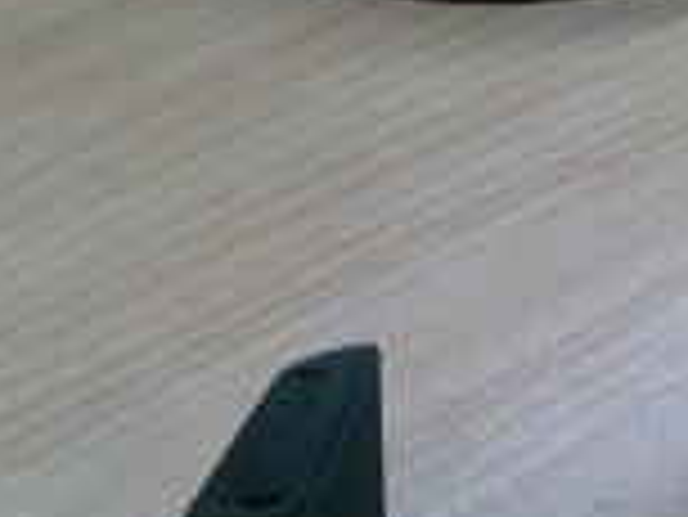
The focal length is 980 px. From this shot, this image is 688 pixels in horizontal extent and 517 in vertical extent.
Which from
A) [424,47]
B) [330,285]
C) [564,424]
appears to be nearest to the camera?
[564,424]

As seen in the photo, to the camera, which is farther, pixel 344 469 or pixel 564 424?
pixel 564 424

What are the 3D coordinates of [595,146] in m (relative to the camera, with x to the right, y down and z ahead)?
(0.046, -0.021, 0.178)

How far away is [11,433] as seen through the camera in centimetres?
15.2

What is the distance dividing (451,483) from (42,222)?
90mm

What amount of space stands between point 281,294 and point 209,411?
2.4cm

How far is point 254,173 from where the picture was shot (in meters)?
0.18

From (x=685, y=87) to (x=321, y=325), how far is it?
87 mm

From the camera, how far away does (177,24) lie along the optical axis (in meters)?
0.22

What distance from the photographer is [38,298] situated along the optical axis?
0.558ft

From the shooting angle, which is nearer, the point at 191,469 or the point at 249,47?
the point at 191,469

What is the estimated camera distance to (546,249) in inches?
6.39

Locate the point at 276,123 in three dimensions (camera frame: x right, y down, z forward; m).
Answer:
(-0.012, -0.025, 0.193)

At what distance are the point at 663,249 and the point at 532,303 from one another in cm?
2.5

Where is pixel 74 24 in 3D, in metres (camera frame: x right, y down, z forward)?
(-0.055, -0.048, 0.222)

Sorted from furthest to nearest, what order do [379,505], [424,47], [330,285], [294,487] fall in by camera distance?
[424,47]
[330,285]
[379,505]
[294,487]

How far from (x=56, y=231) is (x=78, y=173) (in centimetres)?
1.5

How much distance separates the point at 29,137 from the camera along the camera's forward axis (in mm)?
199

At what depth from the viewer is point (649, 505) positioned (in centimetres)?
12.8

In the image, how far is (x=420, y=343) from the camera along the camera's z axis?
0.15 m

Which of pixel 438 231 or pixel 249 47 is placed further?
pixel 249 47

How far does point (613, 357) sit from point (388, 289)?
38 mm

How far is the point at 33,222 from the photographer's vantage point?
7.19 inches
